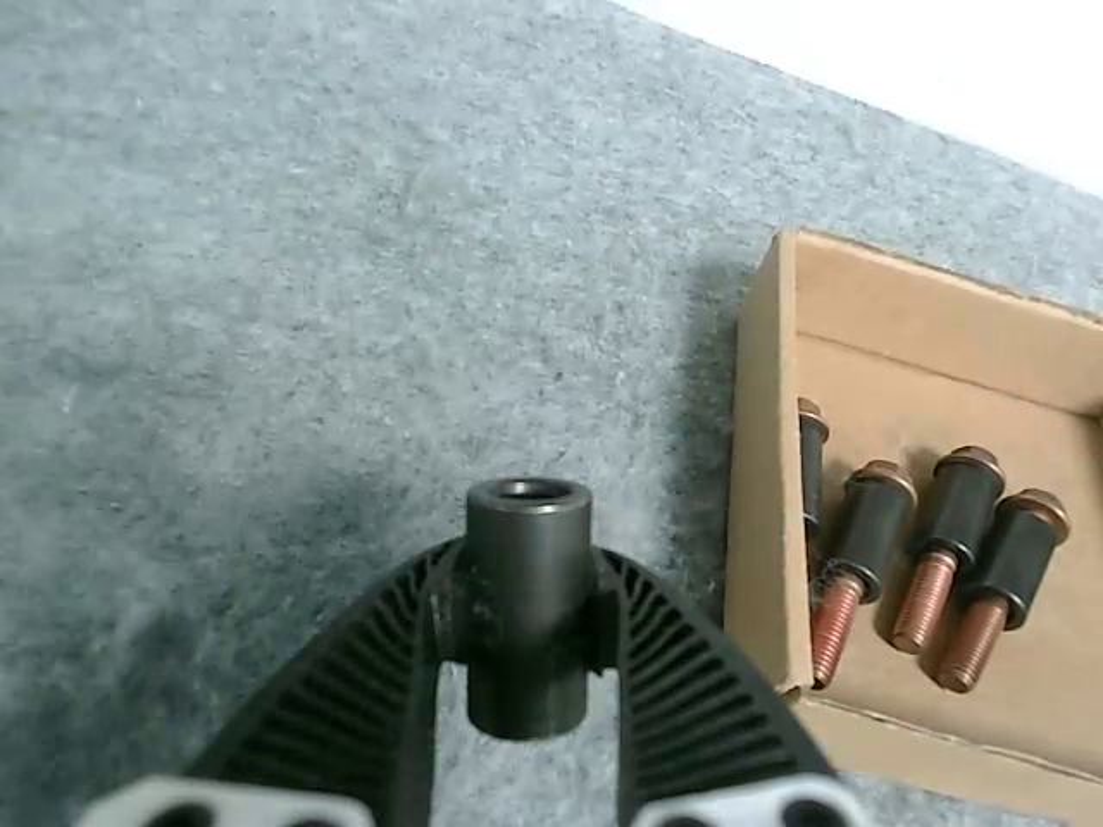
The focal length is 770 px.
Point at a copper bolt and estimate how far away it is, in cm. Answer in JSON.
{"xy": [986, 619], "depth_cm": 21.0}
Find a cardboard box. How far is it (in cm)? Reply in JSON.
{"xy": [921, 360], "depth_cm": 27.8}
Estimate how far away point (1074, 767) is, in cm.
20.3
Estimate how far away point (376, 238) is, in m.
0.255
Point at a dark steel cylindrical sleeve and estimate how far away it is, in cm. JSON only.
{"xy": [529, 567], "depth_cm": 11.2}
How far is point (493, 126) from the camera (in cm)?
30.8
